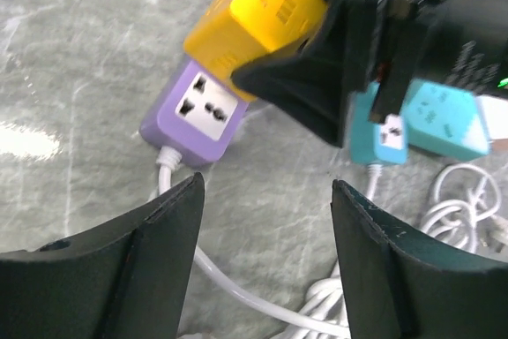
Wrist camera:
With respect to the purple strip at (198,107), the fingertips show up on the right side of the frame.
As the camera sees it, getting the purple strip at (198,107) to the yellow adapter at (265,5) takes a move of 43 mm to the right, 49 mm up and 38 mm back.
